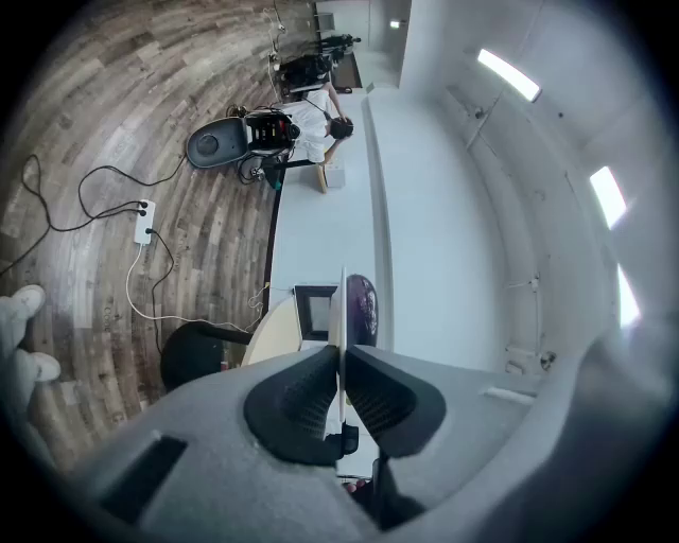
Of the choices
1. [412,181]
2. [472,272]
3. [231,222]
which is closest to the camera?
[231,222]

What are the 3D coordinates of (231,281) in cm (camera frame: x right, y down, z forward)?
(-99.5, 11.7, 131.4)

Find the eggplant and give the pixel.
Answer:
(363, 304)

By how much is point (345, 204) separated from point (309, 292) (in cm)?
155.3

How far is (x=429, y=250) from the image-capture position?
1.650 metres

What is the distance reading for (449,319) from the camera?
149.1 cm

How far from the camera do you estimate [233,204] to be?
1292 mm

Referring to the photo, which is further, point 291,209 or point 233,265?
point 291,209

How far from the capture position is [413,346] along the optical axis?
4.837 feet

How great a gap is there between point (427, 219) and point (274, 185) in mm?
2064

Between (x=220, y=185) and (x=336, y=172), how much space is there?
1.308 metres

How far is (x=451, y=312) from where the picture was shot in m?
1.503

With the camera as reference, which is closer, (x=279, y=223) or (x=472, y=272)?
(x=472, y=272)

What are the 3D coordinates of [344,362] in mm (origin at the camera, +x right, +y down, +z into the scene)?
(3, 63, 100)

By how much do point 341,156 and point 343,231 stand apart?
3.183ft

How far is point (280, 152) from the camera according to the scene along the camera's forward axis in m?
1.033

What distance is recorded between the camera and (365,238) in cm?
188.4

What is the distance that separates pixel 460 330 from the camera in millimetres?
1456
